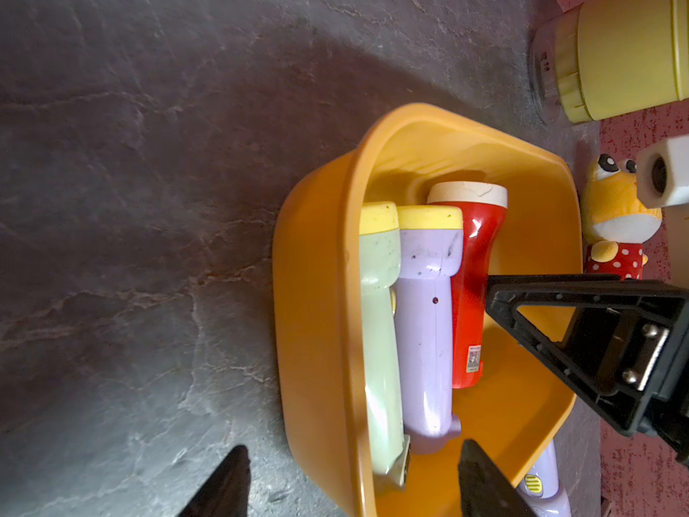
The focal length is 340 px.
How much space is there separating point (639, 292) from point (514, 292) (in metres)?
0.052

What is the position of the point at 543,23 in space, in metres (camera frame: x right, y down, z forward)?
(0.231, -0.256, 0.396)

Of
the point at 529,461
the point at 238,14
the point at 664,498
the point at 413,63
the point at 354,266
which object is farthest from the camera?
the point at 664,498

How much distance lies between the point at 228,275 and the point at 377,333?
65 mm

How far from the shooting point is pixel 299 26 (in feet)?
0.552

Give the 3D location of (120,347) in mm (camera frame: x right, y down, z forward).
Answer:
(-75, 28, 117)

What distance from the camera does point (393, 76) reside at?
0.214 metres

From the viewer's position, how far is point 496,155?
184 mm

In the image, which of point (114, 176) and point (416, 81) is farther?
point (416, 81)

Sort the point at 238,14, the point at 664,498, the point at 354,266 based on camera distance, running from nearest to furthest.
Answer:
1. the point at 354,266
2. the point at 238,14
3. the point at 664,498

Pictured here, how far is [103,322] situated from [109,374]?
0.016 meters

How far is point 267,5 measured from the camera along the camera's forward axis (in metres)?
0.157

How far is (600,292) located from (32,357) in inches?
8.79

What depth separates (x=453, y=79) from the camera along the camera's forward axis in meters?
0.263

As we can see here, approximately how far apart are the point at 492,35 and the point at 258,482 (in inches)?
14.26

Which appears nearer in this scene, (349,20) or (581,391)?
(581,391)

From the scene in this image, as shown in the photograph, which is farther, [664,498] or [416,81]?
[664,498]

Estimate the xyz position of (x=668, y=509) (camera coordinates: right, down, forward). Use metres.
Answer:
(0.530, 0.384, 0.539)

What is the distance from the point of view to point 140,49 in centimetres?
12.3

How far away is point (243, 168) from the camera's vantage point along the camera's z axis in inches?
5.80

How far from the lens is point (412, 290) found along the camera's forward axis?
165mm

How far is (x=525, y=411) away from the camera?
0.714 ft

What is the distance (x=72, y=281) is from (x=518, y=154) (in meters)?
0.207
